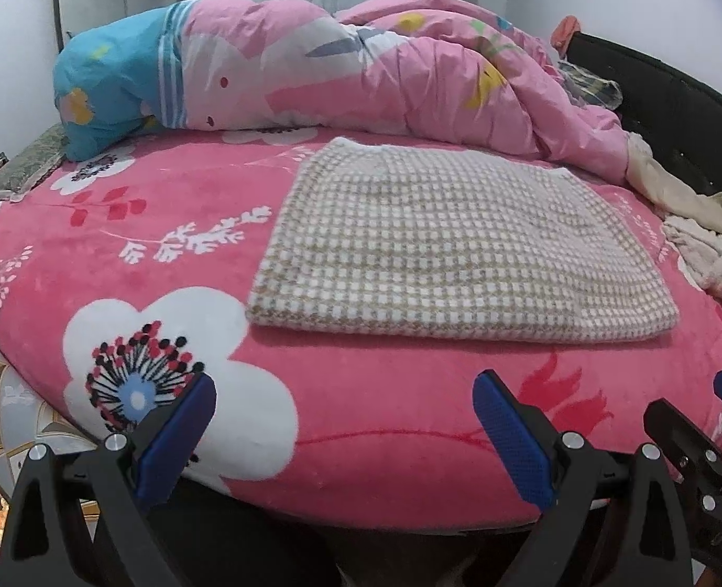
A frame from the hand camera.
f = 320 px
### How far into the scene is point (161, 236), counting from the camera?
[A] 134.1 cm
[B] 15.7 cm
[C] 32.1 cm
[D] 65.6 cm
[C]

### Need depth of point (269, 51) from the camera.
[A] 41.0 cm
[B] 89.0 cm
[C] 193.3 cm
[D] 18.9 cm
[A]

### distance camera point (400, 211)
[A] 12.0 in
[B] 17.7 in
[A]

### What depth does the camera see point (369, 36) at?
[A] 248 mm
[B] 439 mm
[B]

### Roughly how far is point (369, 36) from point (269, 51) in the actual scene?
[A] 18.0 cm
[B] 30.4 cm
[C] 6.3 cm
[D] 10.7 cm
[A]

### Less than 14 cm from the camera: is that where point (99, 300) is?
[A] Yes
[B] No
[B]

